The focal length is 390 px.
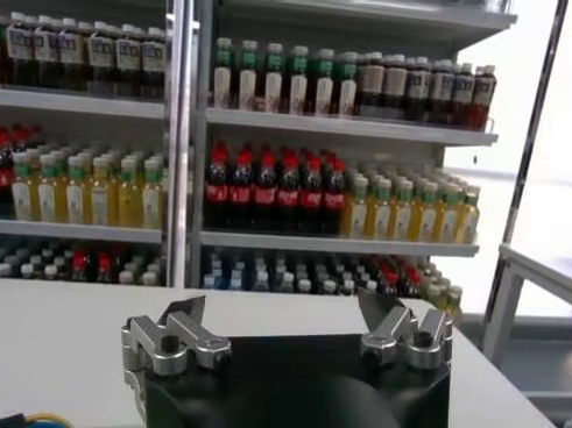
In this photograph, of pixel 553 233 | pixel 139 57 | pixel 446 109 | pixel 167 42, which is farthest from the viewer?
pixel 553 233

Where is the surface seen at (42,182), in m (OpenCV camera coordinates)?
(-0.693, -0.091, 1.073)

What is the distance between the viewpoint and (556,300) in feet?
7.081

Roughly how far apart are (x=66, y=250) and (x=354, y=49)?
4.004ft

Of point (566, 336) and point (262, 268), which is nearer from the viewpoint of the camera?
point (262, 268)

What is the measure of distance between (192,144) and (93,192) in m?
0.331

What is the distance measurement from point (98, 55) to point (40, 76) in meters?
0.172

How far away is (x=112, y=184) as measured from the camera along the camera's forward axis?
1.102m

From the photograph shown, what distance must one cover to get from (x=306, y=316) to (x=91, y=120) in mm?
1161

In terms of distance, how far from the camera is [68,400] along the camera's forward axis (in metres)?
0.369

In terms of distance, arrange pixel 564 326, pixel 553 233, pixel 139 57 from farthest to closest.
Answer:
pixel 564 326 → pixel 553 233 → pixel 139 57

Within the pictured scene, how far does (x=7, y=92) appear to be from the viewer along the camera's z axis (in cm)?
100.1

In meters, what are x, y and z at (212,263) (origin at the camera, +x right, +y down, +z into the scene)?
(-0.244, 0.164, 1.274)

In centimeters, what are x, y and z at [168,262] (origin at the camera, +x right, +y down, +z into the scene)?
(-31.7, 13.0, 102.7)

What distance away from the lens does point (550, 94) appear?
5.646 ft

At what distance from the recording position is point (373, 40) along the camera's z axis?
1376 mm

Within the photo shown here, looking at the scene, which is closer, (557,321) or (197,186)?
(197,186)

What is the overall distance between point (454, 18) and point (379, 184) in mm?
527

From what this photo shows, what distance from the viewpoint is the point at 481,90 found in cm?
117.3

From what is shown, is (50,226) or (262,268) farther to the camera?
(262,268)

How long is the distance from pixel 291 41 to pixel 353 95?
1.267 ft

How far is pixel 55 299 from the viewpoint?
541mm

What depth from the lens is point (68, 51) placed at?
1033mm
